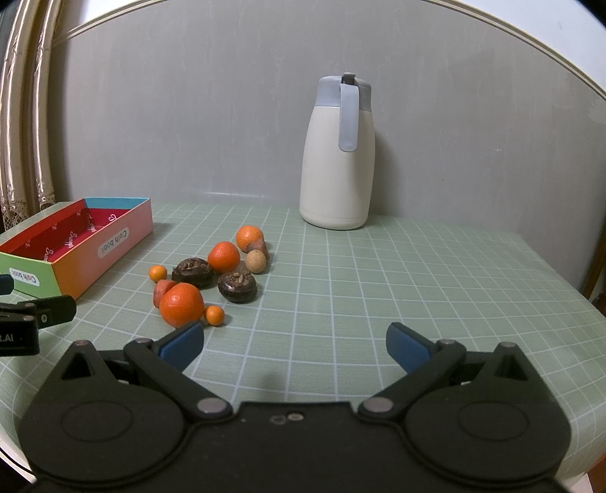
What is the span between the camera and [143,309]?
257 millimetres

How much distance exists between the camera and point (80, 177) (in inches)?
23.92

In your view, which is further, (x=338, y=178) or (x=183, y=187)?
(x=183, y=187)

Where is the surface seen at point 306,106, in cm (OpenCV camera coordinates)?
(1.8, -30.8, 51.0)

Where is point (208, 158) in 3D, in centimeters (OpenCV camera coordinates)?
(-19.9, -22.3, 57.3)

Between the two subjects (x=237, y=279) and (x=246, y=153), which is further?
(x=246, y=153)

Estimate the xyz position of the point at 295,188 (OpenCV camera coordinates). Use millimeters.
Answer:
(-5, -150, 588)

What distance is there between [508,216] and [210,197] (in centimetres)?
73.6

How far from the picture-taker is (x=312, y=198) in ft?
1.540

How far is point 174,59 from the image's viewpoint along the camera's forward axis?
46.9cm

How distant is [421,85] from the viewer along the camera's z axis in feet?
1.506

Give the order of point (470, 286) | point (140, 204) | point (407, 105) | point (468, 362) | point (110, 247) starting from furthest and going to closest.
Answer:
point (407, 105) > point (140, 204) > point (470, 286) > point (110, 247) > point (468, 362)

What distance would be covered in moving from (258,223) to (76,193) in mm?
628

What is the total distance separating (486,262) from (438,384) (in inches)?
17.70

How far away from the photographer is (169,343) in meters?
0.098

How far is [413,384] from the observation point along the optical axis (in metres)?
0.063

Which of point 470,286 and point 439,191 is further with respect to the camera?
point 439,191

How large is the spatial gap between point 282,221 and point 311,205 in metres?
0.064

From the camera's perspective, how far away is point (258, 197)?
60.4 cm

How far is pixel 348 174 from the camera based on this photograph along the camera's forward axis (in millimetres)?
431

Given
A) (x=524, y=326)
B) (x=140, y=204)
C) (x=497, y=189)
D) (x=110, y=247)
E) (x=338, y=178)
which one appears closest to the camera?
(x=524, y=326)

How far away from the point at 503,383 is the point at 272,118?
0.583 m

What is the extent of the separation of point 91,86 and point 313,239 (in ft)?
2.379
